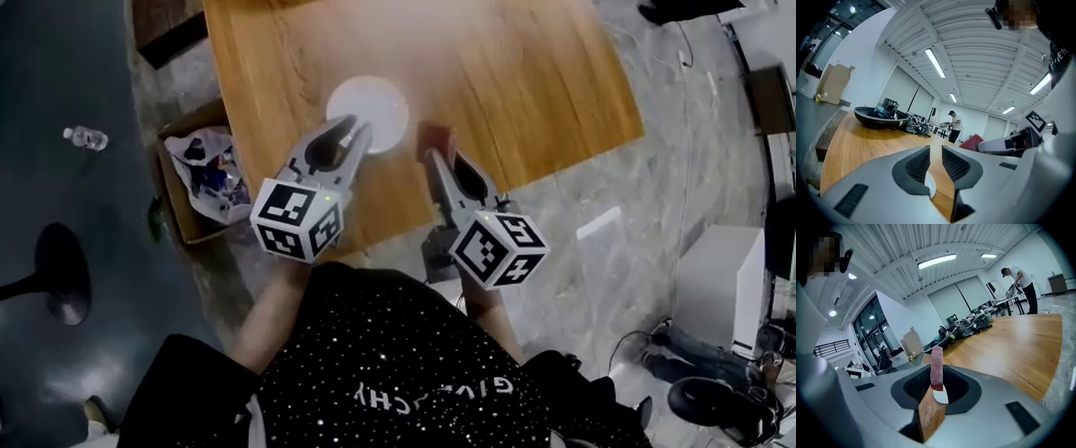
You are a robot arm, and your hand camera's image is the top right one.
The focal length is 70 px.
**Question:** farther from camera: the meat seen at 972,142 or the spot at 882,141?
**Answer:** spot at 882,141

**Question:** Compute the depth of the person seen at 955,125 in camera coordinates. [feet] Roughly is fine. Leave out the unit.
**Answer:** 8

**Question:** Need to know if the spot at 972,83 is further from the camera than the spot at 959,107.
**Answer:** no

